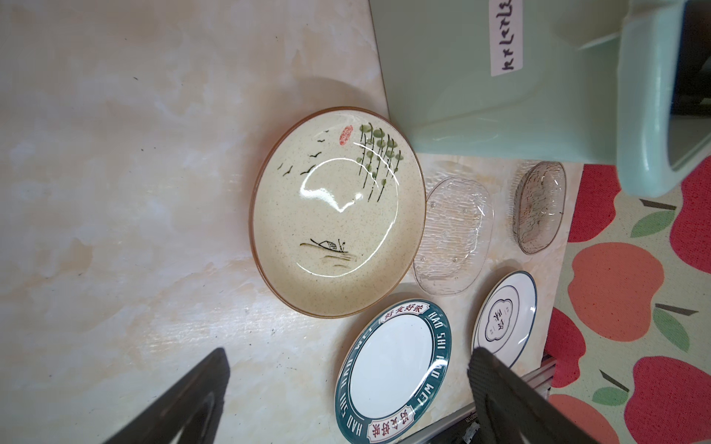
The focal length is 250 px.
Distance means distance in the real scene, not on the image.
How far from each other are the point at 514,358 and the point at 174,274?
549 millimetres

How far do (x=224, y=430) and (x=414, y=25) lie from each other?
1.212ft

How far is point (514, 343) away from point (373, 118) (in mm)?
479

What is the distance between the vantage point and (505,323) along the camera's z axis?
17.33 inches

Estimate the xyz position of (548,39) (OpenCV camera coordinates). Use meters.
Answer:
(0.099, -0.083, 0.124)

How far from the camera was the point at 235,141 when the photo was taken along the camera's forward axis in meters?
0.200

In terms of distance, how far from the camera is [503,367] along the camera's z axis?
0.080 meters

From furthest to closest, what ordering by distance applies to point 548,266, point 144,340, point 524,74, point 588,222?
point 588,222 > point 548,266 > point 144,340 > point 524,74

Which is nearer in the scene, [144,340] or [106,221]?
[106,221]

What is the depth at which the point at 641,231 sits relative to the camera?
47.8cm

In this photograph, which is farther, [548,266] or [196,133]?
[548,266]

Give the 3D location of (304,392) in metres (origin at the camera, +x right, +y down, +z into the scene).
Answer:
(-0.049, 0.178, 0.270)

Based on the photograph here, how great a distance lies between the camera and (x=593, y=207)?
537 mm

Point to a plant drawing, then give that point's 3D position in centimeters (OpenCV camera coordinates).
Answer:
[381,154], at (3.1, -6.0, 25.3)

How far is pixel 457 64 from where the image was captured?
17.3 cm

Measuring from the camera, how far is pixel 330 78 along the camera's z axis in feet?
0.749

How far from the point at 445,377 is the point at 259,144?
0.414 metres

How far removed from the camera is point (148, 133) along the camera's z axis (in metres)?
0.173
